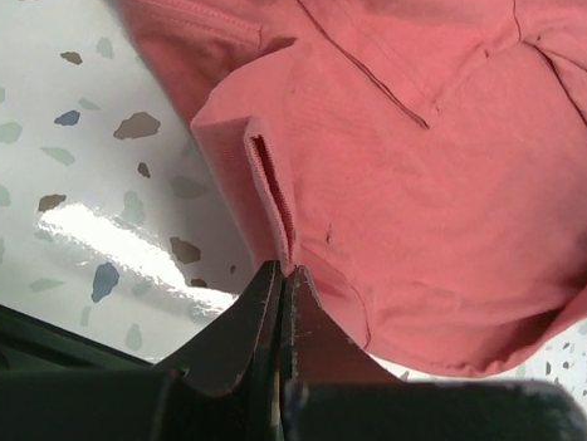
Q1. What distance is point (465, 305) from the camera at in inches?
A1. I'd estimate 15 in.

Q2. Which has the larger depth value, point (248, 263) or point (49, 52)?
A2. It's point (248, 263).

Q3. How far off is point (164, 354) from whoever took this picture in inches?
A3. Somewhere near 11 in.

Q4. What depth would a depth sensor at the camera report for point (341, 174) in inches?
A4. Approximately 12 in.

